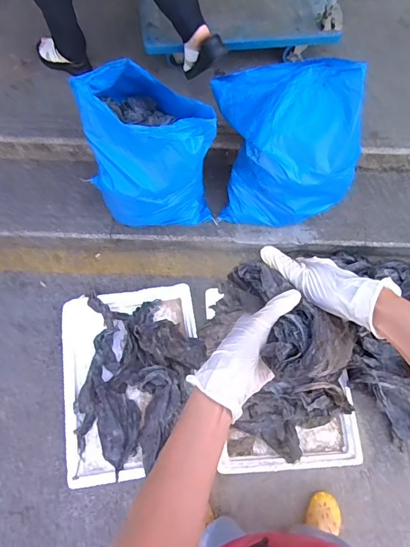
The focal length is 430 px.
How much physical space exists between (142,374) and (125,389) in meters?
0.102

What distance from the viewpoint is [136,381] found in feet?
4.604

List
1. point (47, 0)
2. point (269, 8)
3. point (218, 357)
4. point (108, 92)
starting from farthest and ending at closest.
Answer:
point (269, 8) → point (47, 0) → point (108, 92) → point (218, 357)

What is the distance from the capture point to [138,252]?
1636 millimetres

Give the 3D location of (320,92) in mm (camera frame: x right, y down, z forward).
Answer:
(311, -491, 1154)

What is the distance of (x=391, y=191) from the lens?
156.6 centimetres

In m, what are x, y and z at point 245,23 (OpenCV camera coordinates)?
(0.140, -0.864, 1.471)

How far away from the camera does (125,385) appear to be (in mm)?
1394

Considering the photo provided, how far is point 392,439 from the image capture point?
1.364m

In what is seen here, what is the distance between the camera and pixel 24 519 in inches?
50.81

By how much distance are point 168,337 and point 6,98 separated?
1041mm

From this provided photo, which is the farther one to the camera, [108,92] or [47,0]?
[47,0]

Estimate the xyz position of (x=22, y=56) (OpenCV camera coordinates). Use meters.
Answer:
(-0.691, -0.821, 1.614)

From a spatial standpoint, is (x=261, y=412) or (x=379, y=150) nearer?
(x=261, y=412)

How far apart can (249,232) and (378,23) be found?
1019mm

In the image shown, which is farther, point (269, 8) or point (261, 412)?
point (269, 8)

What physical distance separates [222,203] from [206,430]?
127.3 cm

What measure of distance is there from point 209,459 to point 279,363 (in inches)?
4.36

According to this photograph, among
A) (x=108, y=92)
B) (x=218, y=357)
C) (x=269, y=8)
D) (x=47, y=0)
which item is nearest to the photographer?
(x=218, y=357)

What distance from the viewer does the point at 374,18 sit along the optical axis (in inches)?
66.71

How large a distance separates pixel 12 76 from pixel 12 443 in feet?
4.251

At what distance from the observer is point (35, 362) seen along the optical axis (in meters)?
1.457

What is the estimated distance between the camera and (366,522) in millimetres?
1297
